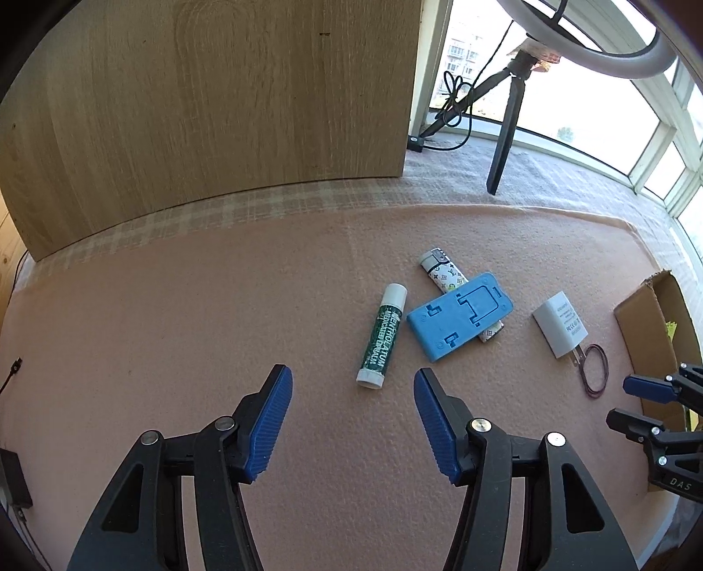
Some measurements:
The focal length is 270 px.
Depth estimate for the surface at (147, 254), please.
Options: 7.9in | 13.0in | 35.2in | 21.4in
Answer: 7.9in
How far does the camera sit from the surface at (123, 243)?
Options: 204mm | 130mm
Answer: 204mm
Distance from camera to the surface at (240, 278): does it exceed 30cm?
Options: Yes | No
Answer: No
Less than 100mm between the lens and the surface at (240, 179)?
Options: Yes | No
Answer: No
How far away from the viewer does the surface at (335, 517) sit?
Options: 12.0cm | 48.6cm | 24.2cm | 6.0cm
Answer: 12.0cm
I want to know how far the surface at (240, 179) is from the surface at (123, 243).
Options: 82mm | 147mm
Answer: 147mm
